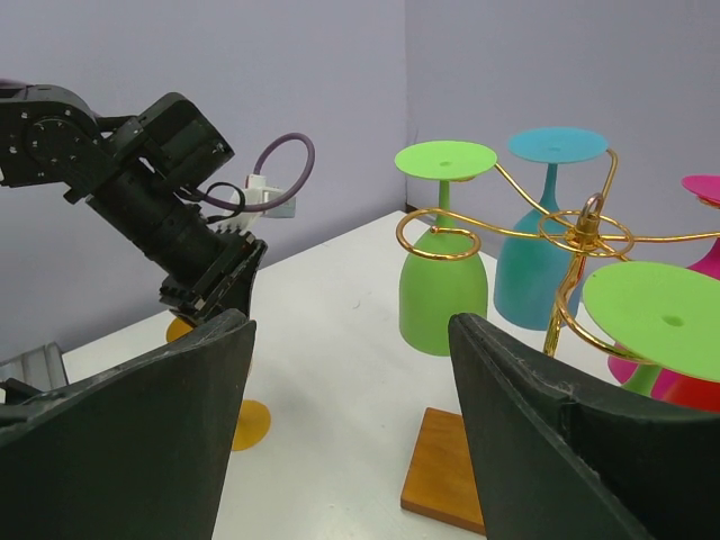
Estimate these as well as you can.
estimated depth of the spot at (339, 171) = 89.4 cm
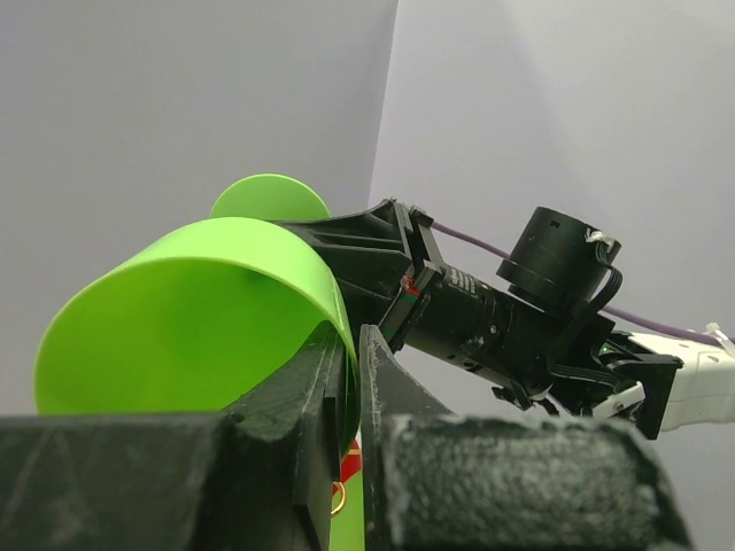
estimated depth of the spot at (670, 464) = 72.3 cm
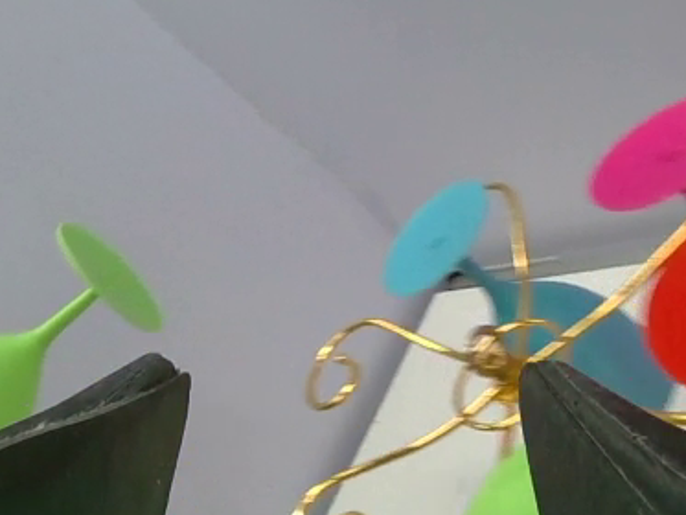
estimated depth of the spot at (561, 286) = 40.9 cm
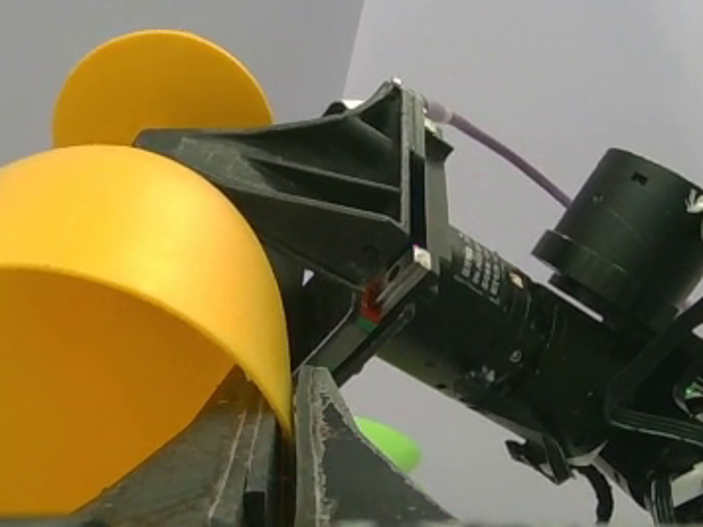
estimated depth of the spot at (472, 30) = 96.6 cm
